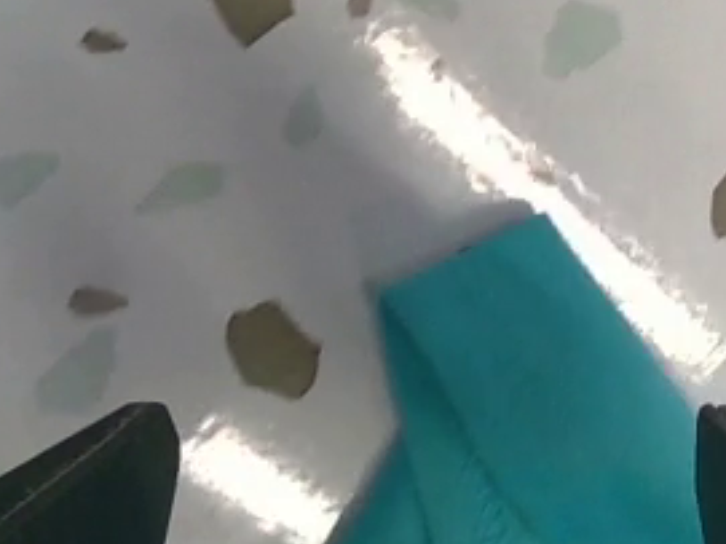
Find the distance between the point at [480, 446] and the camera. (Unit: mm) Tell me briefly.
191 millimeters or so.
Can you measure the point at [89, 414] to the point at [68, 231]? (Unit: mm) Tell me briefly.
About 31 millimeters, straight-line.
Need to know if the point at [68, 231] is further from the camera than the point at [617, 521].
No
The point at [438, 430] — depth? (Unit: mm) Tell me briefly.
About 189 millimeters from the camera.
